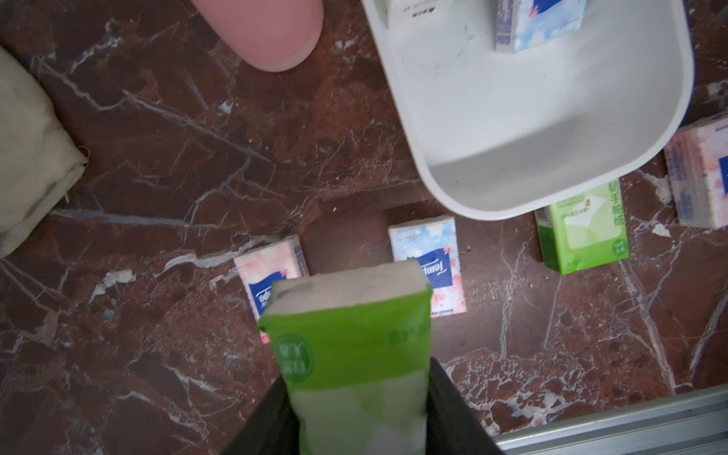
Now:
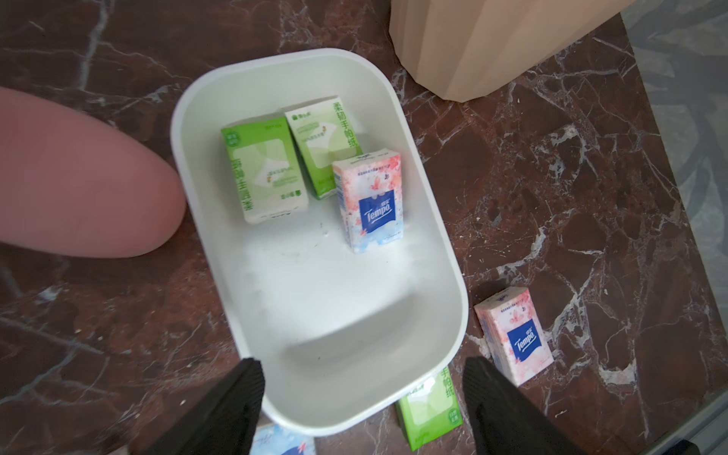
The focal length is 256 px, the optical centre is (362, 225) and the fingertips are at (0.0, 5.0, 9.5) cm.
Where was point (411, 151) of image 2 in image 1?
out of view
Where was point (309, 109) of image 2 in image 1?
out of view
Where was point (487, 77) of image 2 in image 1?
out of view
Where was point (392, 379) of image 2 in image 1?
[560, 182]
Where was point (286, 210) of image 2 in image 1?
[430, 3]
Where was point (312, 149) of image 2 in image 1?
out of view
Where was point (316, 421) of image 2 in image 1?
[480, 207]
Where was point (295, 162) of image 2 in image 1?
out of view
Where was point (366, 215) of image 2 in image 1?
out of view
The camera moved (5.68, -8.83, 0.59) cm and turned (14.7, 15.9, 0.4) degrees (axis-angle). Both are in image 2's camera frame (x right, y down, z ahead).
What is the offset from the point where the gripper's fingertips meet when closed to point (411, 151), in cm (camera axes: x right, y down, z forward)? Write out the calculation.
In image 1: out of view, so can't triangulate
Depth by eye ≈ 20.4 cm
Right of the camera ≈ 4.0 cm
Down from the camera ≈ -5.5 cm
Offset = (right, down, depth) − fingertips = (4.0, -5.5, 20.4) − (0.0, 5.0, 9.5) = (4.0, -10.5, 10.9) cm
Between the fingers? no
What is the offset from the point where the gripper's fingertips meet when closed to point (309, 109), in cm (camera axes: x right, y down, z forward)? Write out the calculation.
In image 1: out of view, so can't triangulate
Depth by eye ≈ 22.3 cm
Right of the camera ≈ -4.7 cm
Down from the camera ≈ -9.4 cm
Offset = (right, down, depth) − fingertips = (-4.7, -9.4, 22.3) − (0.0, 5.0, 9.5) = (-4.7, -14.4, 12.8) cm
Between the fingers? no
